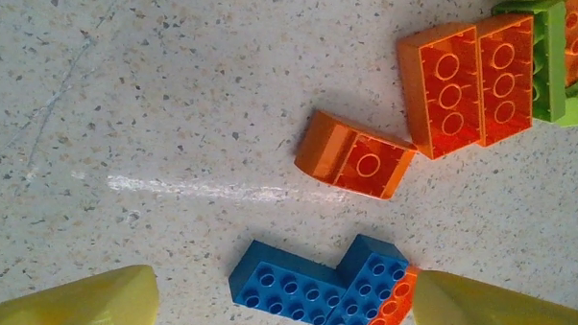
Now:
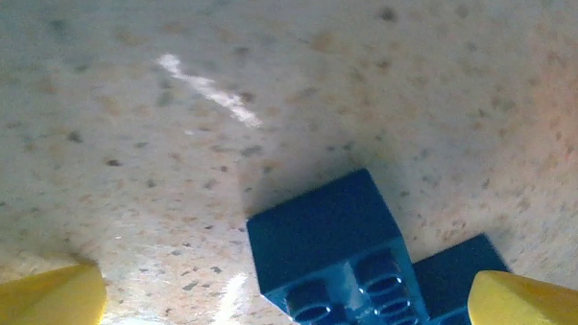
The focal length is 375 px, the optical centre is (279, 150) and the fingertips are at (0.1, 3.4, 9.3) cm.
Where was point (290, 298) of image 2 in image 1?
[243, 298]
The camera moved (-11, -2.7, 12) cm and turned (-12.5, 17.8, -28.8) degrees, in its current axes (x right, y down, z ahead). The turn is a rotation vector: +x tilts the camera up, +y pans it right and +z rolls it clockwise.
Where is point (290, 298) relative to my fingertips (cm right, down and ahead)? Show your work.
Match in image 1: (243, 298)
Lens distortion: small
With the camera's turn undone = (243, 298) rotated by (12.5, -17.8, 28.8) degrees = (75, 156)
Parallax in x = 75 − 290 = -215 px
Pixels from centre = 75 − 279 = -204 px
Depth = (focal length × move right − pixels from centre × move ahead) / parallax = (375 × (-11) − (-204) × 12) / (-215) = (-4125 − (-2448)) / (-215) = -1677 / (-215) = 7.8 cm
Right of the camera = (x − centre x) × depth / focal length = (290 − 279) × 7.8 / 375 = 0.2 cm
Down from the camera = (y − centre y) × depth / focal length = (298 − 150) × 7.8 / 375 = 3.1 cm
Offset = (right, down, depth) − fingertips = (0.2, 3.1, 7.8) − (0.1, 3.4, 9.3) = (0.1, -0.3, -1.5) cm
If I closed now, would that point be between the fingertips? maybe
